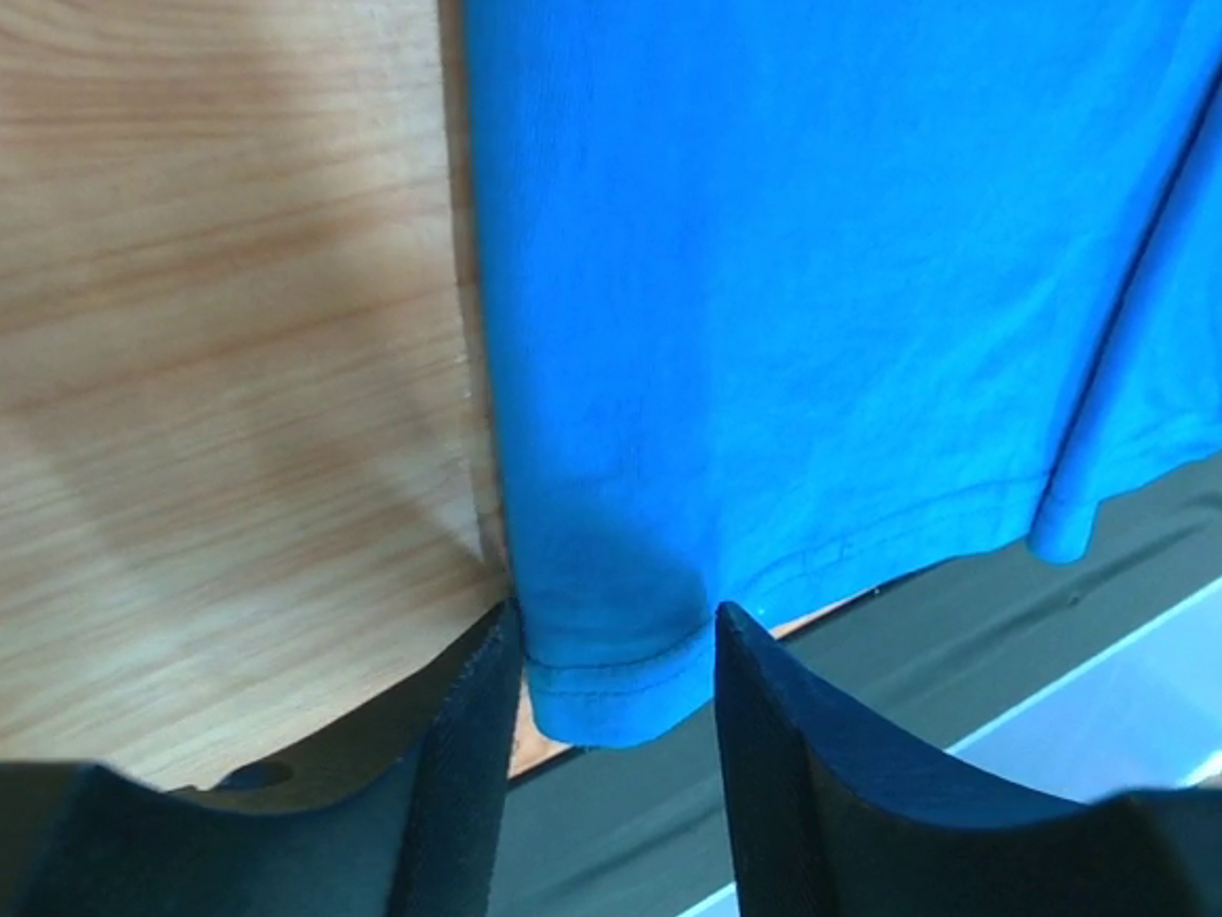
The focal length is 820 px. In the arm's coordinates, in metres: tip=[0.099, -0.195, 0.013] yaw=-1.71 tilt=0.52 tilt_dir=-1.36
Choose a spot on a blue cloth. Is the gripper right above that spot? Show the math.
Blue cloth: at (869, 284)
Going straight down, the gripper lands at: (613, 623)
Offset right in the picture ≈ 0.050 m
Offset up in the picture ≈ 0.052 m
Picture right, in the arm's axes = (cos(yaw), sin(yaw)) = (cos(-1.71), sin(-1.71)) = (-0.139, -0.990)
Picture up, in the arm's axes = (-sin(yaw), cos(yaw)) = (0.990, -0.139)
Move = offset right × picture right + offset up × picture up = 0.050 × (-0.139, -0.990) + 0.052 × (0.990, -0.139) = (0.045, -0.057) m
New position = tip + move = (0.099, -0.195) + (0.045, -0.057) = (0.144, -0.252) m
Length of the move = √(0.045² + (-0.057)²) = 0.073 m
Lined up (within 0.02 m)? 0.073 ≥ 0.02, so no
